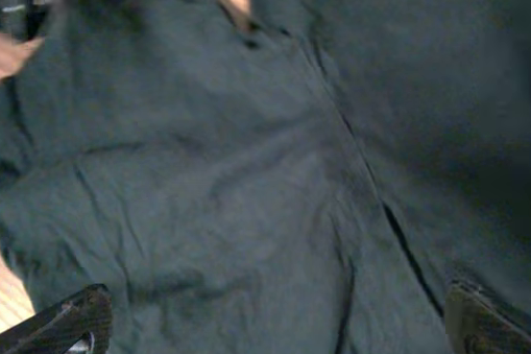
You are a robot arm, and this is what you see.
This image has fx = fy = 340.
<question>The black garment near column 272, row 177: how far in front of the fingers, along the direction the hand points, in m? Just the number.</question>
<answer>0.16</answer>
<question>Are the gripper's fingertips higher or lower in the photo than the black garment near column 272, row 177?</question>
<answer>Lower.</answer>
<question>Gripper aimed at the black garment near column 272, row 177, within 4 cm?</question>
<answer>Yes.</answer>
